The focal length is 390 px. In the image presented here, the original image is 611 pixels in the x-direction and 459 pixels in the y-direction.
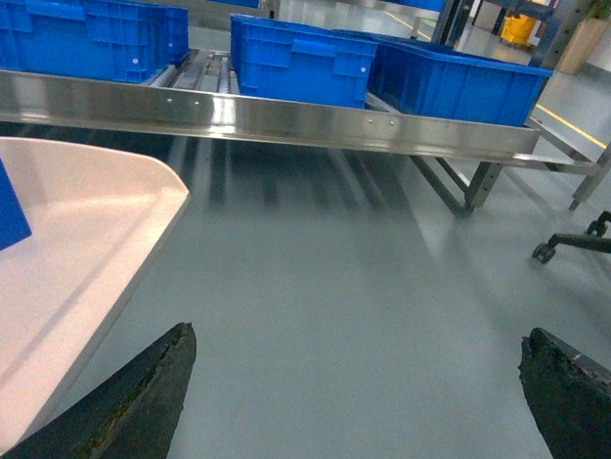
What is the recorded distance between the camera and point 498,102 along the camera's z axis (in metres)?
1.106

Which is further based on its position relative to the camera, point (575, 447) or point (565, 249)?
point (565, 249)

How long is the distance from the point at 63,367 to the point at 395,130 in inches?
39.59

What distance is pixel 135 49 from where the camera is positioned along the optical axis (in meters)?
0.928

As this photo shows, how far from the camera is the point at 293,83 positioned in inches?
40.09

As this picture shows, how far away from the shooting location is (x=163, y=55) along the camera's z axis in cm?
123.3

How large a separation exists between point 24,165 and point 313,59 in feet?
2.767

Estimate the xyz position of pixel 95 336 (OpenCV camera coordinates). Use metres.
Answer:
(-0.103, 0.052, 0.191)

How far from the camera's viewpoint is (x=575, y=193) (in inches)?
63.02

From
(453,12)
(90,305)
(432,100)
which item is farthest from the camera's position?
(453,12)

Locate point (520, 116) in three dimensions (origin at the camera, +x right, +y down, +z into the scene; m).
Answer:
(0.619, -0.325, 1.125)

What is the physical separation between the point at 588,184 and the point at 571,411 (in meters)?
1.857

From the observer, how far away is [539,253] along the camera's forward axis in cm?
120.0

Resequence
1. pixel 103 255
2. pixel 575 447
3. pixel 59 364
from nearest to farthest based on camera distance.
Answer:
pixel 575 447 → pixel 59 364 → pixel 103 255

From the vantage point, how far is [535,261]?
3.700 ft

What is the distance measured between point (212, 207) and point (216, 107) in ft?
0.832

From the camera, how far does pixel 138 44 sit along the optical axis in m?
0.923

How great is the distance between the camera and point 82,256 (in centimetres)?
24.2

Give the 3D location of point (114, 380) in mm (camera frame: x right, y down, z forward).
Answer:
(-37, 29, 75)

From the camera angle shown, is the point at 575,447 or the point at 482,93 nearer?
the point at 575,447

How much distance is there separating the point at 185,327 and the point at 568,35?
1395 millimetres

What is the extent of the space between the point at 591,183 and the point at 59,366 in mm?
1891

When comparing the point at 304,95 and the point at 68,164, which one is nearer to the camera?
the point at 68,164
